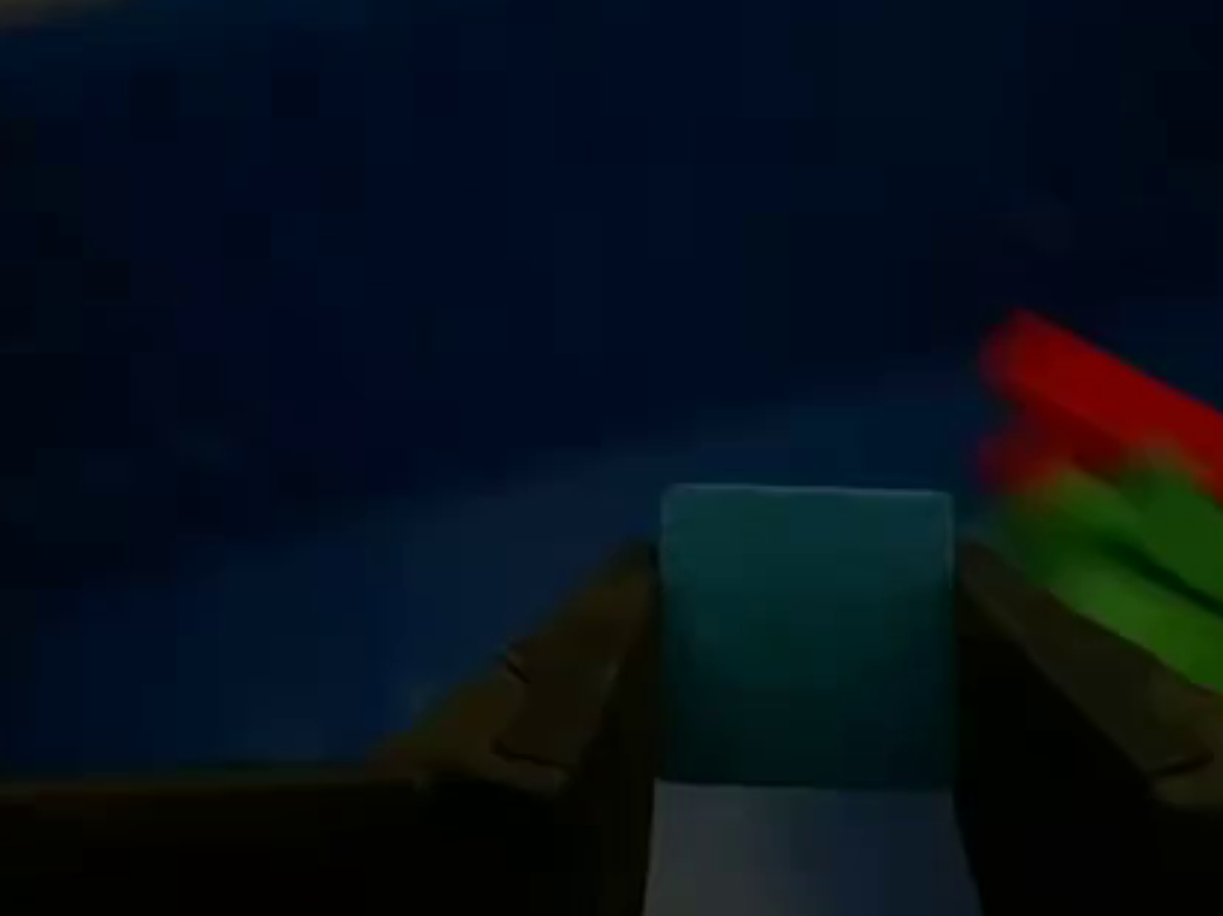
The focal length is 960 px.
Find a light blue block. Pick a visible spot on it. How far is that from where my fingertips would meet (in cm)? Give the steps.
Where the fingertips would meet: pixel (799, 578), depth ~ 10.9 cm
Light blue block: pixel (808, 652), depth ~ 9.2 cm
Ahead = object depth - fingertip depth = 9.2 - 10.9 = -1.7 cm
Right of the fingertips ~ -0.1 cm
Down from the fingertips ~ 0.4 cm
Straight-line distance = sqrt(ahead**2 + right**2 + down**2) = sqrt((-1.7)**2 + (-0.1)**2 + 0.4**2) = 1.7 cm
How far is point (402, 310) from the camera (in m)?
0.284
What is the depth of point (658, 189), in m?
0.271
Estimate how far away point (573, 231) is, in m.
0.275
